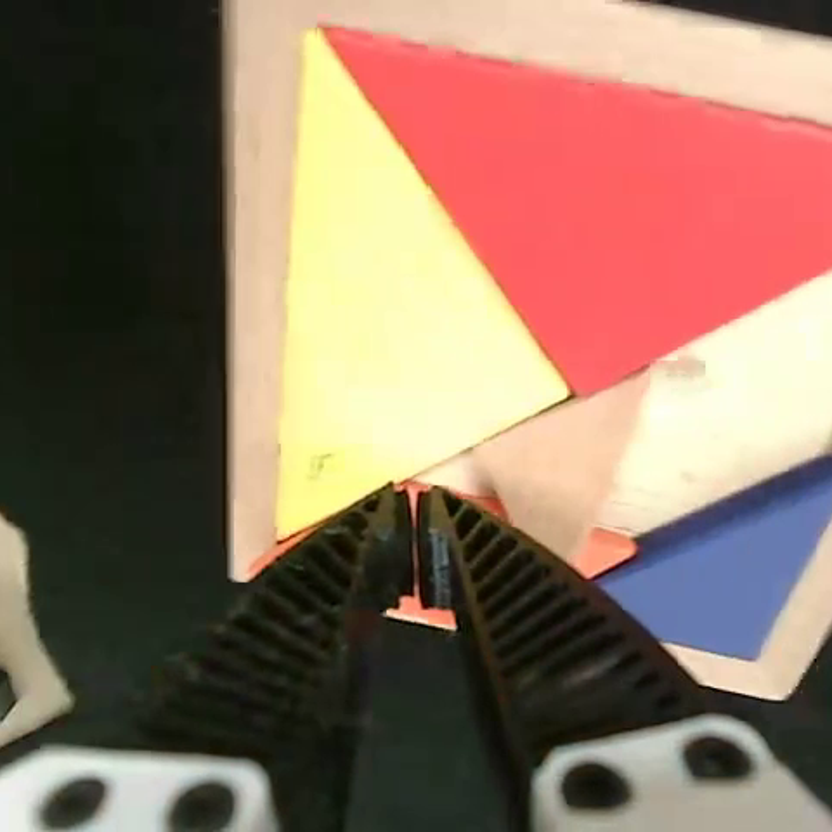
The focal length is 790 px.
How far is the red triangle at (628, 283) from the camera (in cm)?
12.4
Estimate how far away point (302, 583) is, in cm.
10.6
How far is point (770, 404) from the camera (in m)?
0.139
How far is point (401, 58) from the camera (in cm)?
11.2
